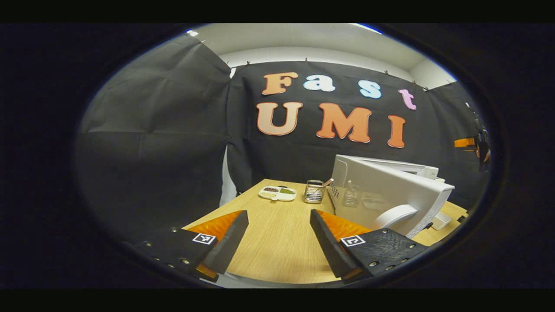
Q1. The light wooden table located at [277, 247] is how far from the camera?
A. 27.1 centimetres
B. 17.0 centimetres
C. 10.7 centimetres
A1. A.

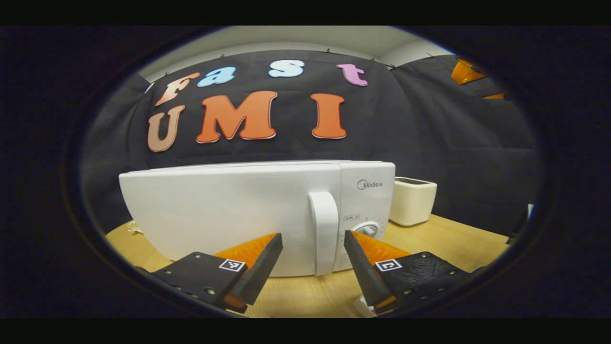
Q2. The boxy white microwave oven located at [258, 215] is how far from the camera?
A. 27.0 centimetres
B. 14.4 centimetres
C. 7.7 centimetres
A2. B.

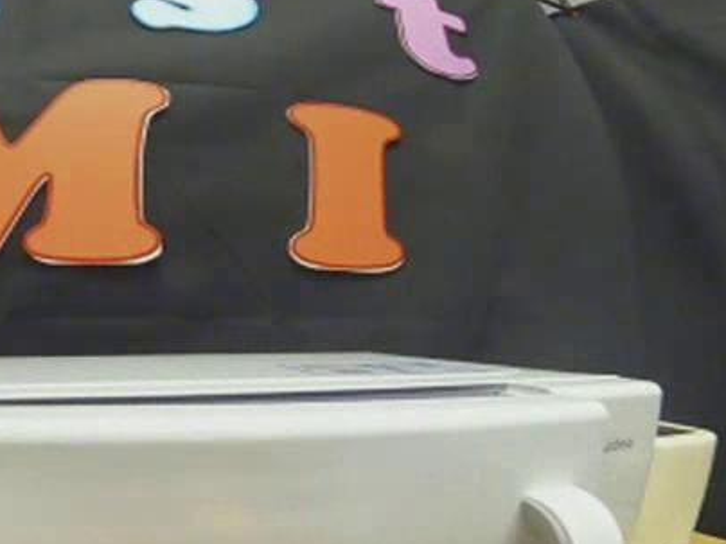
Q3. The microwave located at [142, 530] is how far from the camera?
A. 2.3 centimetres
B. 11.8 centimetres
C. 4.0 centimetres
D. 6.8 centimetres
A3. B.

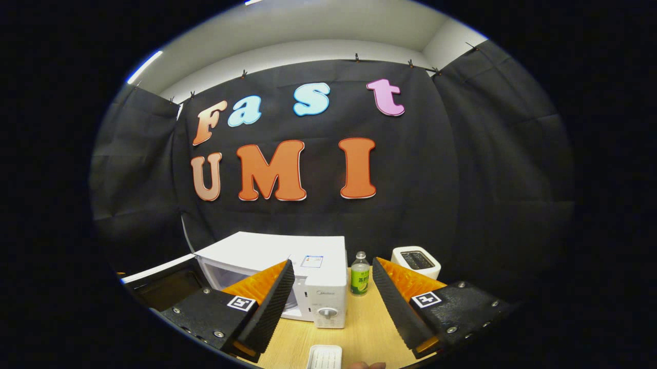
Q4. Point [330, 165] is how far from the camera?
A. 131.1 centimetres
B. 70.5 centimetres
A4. B.

